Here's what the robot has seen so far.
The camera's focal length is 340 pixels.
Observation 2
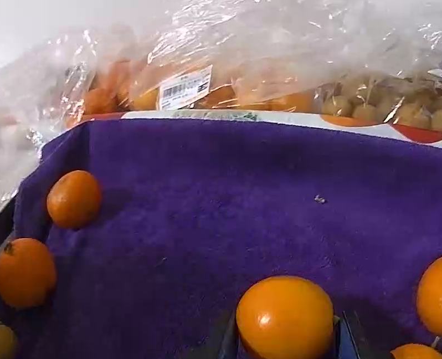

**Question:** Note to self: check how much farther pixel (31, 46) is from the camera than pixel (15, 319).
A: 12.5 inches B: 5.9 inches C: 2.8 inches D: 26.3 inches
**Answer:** A

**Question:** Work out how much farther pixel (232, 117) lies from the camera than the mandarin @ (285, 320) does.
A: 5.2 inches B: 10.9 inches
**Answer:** A

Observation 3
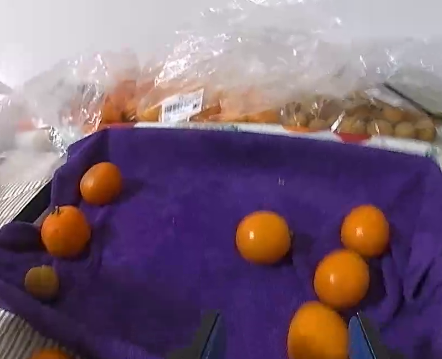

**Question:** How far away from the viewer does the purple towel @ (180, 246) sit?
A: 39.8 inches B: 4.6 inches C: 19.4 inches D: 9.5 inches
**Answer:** D

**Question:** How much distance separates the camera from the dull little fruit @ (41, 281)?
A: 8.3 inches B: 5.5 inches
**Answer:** A

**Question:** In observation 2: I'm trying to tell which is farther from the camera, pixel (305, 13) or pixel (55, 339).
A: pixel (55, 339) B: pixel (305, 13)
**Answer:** B

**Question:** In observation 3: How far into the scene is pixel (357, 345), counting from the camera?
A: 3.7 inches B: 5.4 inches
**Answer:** A

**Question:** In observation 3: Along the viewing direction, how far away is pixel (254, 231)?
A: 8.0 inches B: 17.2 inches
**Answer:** A

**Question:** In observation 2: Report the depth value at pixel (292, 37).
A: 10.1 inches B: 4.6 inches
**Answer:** A

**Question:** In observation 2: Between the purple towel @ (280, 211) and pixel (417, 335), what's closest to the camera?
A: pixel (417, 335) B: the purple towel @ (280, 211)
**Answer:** A

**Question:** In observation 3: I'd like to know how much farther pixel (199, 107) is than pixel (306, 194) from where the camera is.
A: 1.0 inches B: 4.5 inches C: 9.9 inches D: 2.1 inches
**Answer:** B

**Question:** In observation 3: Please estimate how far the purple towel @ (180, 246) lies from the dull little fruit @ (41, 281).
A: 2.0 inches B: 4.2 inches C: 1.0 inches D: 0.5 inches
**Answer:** B

